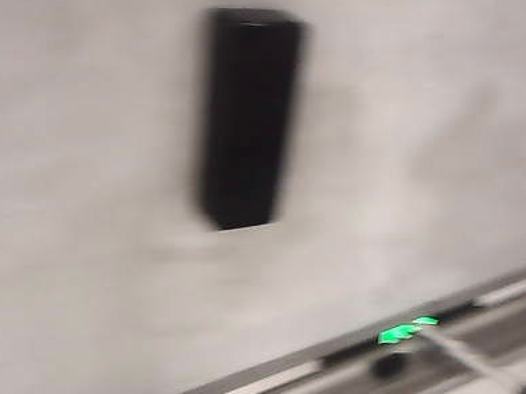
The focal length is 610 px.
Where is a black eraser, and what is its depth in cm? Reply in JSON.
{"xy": [252, 117], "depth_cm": 33.9}
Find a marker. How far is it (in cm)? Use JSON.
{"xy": [468, 362], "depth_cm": 56.3}
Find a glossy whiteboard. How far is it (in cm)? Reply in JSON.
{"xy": [12, 166], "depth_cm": 33.0}
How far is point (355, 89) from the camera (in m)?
0.399
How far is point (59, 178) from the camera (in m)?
0.346
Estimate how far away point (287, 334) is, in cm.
52.5
